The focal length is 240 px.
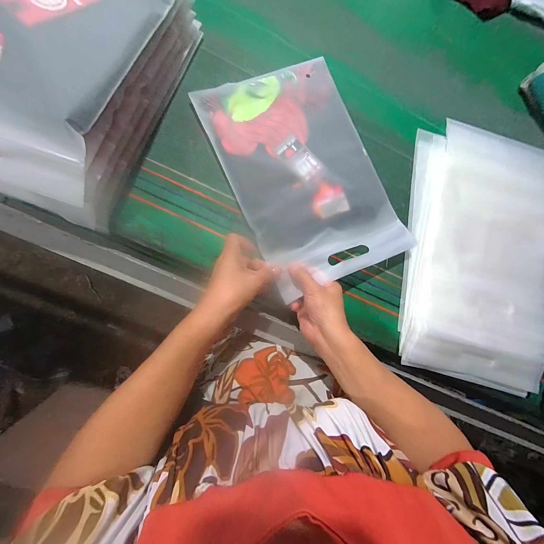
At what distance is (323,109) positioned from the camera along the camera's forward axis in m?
0.396

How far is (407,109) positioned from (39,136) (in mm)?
574

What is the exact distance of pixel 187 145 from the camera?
1.242 ft

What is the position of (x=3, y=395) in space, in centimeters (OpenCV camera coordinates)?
(-103.2, 47.5, 90.6)

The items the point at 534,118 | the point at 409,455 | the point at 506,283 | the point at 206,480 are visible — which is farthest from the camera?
the point at 534,118

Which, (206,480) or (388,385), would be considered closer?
(206,480)

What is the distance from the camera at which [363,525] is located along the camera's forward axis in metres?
0.167

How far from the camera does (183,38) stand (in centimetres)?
36.3

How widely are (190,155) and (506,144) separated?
596 mm

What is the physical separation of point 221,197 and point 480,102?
602 mm

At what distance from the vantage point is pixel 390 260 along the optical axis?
1.342 ft

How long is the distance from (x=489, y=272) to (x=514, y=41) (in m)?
0.474

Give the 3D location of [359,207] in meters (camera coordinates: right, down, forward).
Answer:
(0.146, -0.108, 0.391)

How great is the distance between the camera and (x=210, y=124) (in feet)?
1.231

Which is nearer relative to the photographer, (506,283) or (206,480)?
(206,480)

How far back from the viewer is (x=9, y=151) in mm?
258

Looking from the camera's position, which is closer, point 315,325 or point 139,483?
point 139,483

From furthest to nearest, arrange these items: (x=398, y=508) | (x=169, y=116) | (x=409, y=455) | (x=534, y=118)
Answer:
(x=534, y=118) > (x=169, y=116) > (x=409, y=455) > (x=398, y=508)

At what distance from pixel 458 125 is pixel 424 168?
0.108m

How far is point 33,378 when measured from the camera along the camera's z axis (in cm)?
98.8

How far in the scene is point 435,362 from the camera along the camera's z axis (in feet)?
1.304

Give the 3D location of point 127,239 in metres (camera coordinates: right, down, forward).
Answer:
(-0.224, -0.050, 0.367)

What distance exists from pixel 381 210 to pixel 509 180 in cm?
27.0
